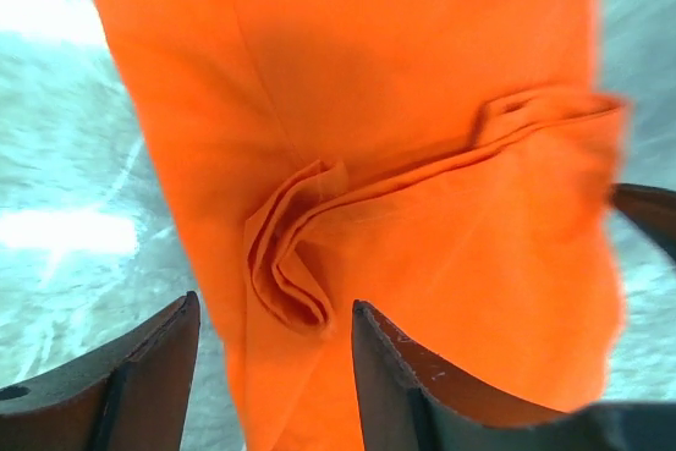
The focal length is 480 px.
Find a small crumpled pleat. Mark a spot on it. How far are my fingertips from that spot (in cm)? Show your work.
Where the fingertips would meet: pixel (275, 309), depth ≈ 14.9 cm
Small crumpled pleat: pixel (290, 263), depth ≈ 21.3 cm
Ahead = object depth - fingertip depth = 21.3 - 14.9 = 6.4 cm
Right of the fingertips ≈ 0.4 cm
Down from the fingertips ≈ -1.3 cm
Total distance = sqrt(ahead^2 + right^2 + down^2) = sqrt(6.4^2 + 0.4^2 + (-1.3)^2) = 6.5 cm
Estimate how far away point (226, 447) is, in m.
0.286
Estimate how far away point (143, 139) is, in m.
0.213
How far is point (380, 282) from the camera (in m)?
0.238
